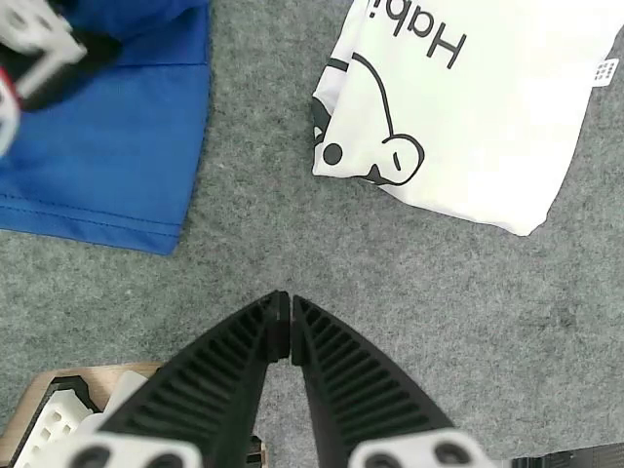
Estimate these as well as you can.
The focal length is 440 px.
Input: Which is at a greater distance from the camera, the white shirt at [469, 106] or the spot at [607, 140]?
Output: The spot at [607, 140]
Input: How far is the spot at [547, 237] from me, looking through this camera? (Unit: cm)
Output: 28.8 cm
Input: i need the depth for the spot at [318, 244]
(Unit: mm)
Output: 259 mm
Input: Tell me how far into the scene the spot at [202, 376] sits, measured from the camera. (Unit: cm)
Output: 9.5 cm
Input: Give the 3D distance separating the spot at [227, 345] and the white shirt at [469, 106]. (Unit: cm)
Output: 18.5 cm
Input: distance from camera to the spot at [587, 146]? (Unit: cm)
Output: 28.3 cm
